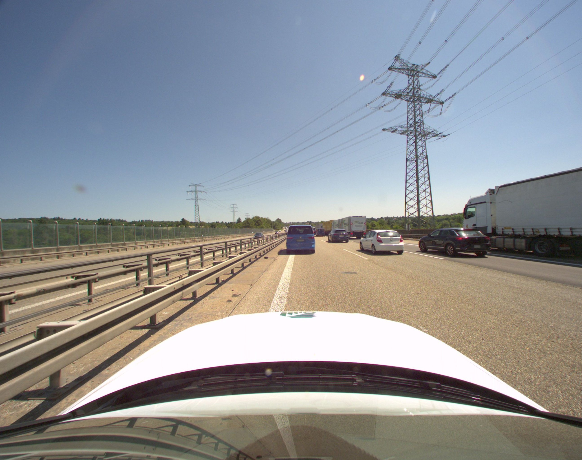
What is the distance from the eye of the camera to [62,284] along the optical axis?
3945mm

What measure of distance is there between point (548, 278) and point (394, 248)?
6344mm

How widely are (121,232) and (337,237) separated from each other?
94.2 ft

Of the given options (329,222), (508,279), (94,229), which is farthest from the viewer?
(329,222)

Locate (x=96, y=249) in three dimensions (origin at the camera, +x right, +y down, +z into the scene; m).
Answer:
(-21.93, 2.28, 24.01)

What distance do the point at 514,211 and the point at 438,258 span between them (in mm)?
5908

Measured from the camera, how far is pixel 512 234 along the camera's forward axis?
13.3 metres

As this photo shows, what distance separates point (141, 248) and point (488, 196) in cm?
4029

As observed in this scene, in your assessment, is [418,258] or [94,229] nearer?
[418,258]

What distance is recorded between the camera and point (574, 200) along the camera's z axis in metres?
9.56

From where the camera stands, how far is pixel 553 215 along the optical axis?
1035cm

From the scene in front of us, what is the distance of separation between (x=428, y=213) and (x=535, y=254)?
66.7 meters

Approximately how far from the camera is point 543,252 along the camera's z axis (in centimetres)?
1081

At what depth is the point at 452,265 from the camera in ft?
29.3

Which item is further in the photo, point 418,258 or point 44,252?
point 44,252

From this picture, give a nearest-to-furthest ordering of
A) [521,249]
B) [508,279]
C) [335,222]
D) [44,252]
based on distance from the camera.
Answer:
[508,279] < [521,249] < [44,252] < [335,222]

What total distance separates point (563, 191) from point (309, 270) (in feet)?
40.4

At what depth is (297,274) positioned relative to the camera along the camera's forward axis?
7.44 m

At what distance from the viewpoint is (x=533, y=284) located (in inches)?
228

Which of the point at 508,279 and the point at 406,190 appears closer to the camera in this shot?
the point at 508,279

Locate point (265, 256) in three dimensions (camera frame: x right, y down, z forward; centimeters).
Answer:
(-155, 144, 1130)

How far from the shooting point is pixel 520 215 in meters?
11.9

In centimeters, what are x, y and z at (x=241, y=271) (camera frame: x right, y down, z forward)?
(-186, 148, 757)
